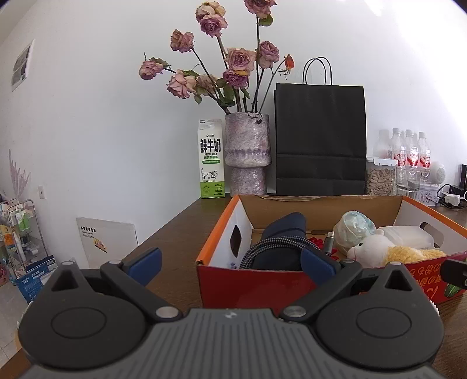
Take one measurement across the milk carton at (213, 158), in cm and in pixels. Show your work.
Actual span ≈ 7.0 cm
Edge pixels: (199, 159), (223, 158)
Apparent span = √((223 − 199)² + (159 − 158)²) = 24 px
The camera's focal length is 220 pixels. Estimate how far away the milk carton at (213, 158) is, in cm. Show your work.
Depth = focal length × actual span ÷ apparent span = 220 × 7.0 ÷ 24 = 64.2 cm
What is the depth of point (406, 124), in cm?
54.2
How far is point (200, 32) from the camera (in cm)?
61.3
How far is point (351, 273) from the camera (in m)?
0.078
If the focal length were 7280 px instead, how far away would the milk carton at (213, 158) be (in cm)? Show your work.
Depth = focal length × actual span ÷ apparent span = 7280 × 7.0 ÷ 24 = 2123.3 cm
